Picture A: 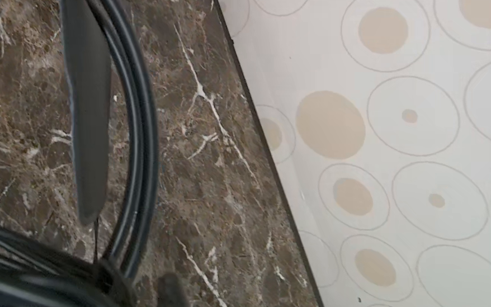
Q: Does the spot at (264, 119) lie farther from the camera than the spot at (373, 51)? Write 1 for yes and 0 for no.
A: 1
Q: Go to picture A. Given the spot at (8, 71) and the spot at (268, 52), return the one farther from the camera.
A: The spot at (268, 52)
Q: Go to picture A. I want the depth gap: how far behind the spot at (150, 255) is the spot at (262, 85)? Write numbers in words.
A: One hundred ninety millimetres
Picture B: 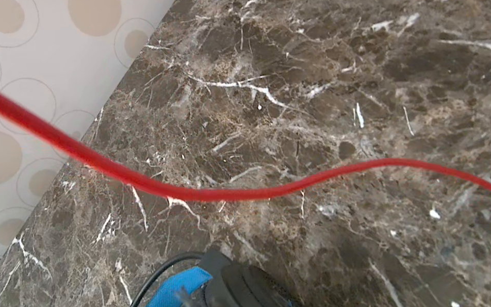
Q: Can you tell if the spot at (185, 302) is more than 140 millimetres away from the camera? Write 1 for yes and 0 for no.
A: 1
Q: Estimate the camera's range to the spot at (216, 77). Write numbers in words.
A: Four hundred eighty-five millimetres
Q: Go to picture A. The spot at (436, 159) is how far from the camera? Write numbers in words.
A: Five hundred seventy-two millimetres
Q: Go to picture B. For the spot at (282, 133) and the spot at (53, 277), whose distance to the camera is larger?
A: The spot at (53, 277)
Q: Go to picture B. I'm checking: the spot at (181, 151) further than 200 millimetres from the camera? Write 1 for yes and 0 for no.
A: 1
